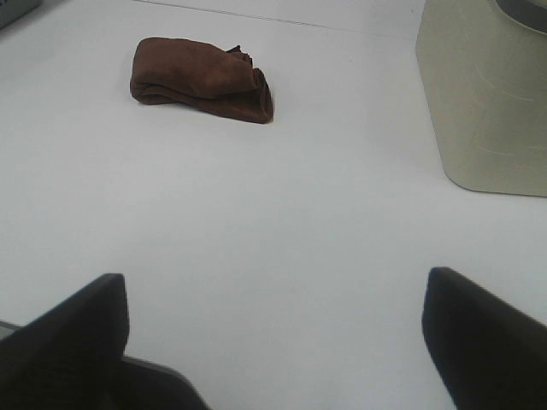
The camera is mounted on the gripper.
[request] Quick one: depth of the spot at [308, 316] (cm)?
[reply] 36.0 centimetres
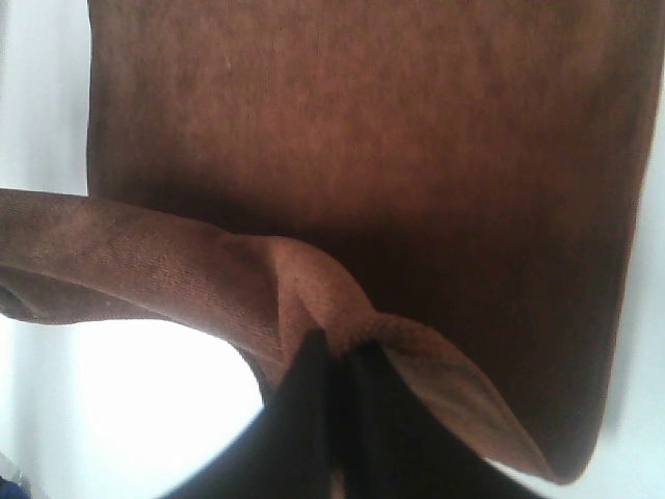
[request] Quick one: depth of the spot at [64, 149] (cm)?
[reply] 36.0 centimetres
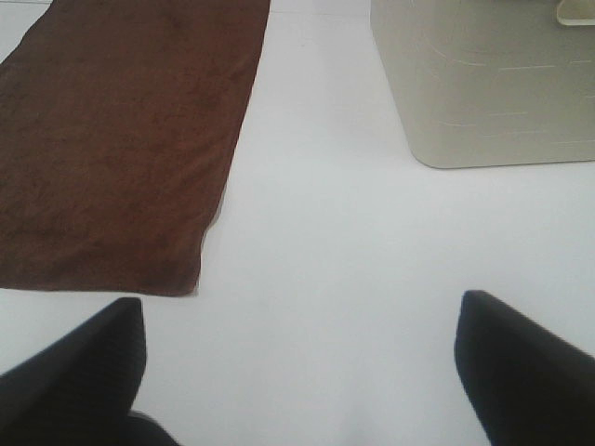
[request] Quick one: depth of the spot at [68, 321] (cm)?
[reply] 36.1 centimetres
